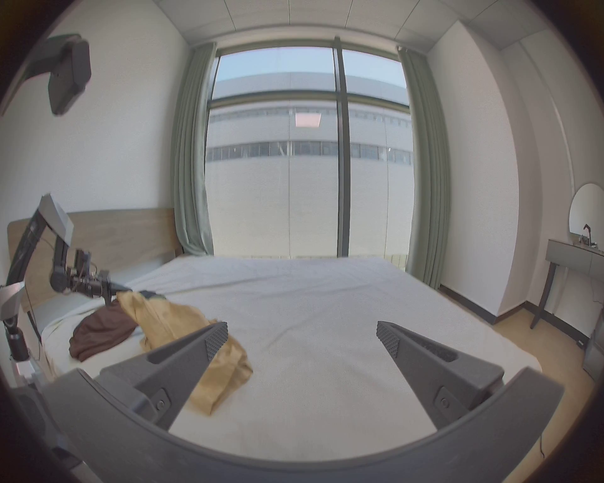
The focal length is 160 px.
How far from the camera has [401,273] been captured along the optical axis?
1.008 metres

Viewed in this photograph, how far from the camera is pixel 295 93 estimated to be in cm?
129.7

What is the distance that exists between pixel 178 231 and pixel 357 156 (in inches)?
72.22

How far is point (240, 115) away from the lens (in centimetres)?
136.9

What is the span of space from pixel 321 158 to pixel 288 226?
0.740 metres

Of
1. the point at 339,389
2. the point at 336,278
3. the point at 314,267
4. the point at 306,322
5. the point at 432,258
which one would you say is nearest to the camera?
the point at 339,389

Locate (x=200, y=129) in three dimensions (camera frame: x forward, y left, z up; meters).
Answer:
(1.209, 0.980, 1.072)

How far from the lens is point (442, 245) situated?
136.5cm

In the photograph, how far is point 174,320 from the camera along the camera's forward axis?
39.9 cm

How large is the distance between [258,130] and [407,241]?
1.880 meters

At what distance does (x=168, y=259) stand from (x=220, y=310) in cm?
113.3

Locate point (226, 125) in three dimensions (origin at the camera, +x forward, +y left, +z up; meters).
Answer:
(1.376, 0.790, 1.199)

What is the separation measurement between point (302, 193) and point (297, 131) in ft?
2.084

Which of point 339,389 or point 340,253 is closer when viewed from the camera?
point 339,389

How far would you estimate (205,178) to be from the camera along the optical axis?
4.737 ft

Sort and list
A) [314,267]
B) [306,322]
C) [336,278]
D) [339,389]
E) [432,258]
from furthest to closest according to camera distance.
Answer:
[432,258] > [314,267] > [336,278] > [306,322] > [339,389]

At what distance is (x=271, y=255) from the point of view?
1.607m

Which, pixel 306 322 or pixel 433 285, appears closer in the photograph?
pixel 306 322

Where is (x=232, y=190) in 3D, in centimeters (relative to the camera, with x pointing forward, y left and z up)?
(148.0, 68.9, 50.2)

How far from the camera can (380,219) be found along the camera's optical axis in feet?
4.880

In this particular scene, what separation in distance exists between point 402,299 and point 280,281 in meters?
0.663

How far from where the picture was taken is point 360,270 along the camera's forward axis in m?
1.101

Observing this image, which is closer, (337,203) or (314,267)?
(314,267)
